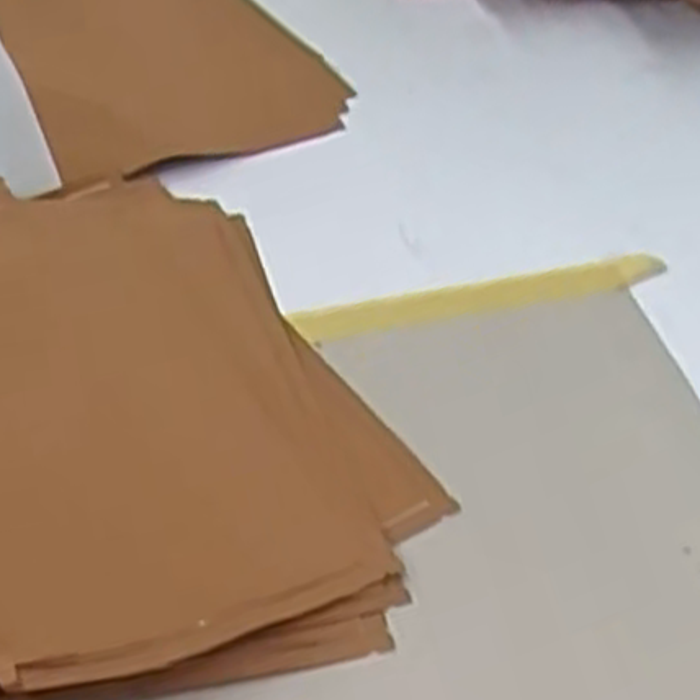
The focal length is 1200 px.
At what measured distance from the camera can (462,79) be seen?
51.7 cm

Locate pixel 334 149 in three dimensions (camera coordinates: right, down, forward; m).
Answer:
(-0.007, -0.081, 0.491)

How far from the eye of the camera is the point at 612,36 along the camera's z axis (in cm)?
52.1

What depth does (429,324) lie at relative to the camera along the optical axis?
0.40m

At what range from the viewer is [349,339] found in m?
0.39

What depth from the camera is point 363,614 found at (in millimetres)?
316

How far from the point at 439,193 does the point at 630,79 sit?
0.09 metres

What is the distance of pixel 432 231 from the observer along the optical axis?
535 millimetres

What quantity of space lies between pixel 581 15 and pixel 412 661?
12.66 inches

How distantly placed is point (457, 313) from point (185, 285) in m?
0.09

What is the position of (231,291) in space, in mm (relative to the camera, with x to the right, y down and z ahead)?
(-40, -19, 395)

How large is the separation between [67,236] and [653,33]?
269mm

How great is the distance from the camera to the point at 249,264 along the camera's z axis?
419 mm

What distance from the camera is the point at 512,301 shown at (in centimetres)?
40.9

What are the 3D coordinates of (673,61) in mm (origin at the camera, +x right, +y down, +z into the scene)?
(133, -120, 518)

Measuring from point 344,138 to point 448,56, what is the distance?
6.7 cm

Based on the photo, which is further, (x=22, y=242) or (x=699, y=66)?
(x=699, y=66)

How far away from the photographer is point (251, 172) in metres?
0.48

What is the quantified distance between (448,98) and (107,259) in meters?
0.18
